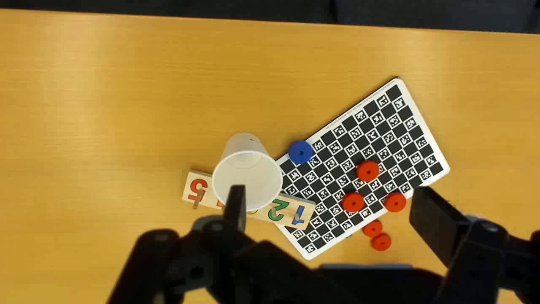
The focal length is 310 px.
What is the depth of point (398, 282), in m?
0.090
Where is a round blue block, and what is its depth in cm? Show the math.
Pixel: (301, 151)
Endpoints: (293, 162), (306, 142)
Size in pixels = sqrt((306 - 293)^2 + (162 - 142)^2) = 24 px
Physical size: about 3.8 cm
Depth = focal length * physical size / size in pixels = 310 * 3.8 / 24 = 49.1 cm
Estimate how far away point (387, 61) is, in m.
0.462
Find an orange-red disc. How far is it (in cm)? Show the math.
Pixel: (368, 168)
Endpoints: (357, 176), (378, 166)
Size in pixels = sqrt((378 - 357)^2 + (176 - 166)^2) = 23 px
Physical size: about 3.7 cm
Depth = focal length * physical size / size in pixels = 310 * 3.7 / 23 = 49.9 cm
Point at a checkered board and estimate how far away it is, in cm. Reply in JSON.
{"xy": [379, 133], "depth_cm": 49.7}
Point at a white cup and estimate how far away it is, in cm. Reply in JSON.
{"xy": [246, 167], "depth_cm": 46.1}
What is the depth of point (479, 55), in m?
0.474
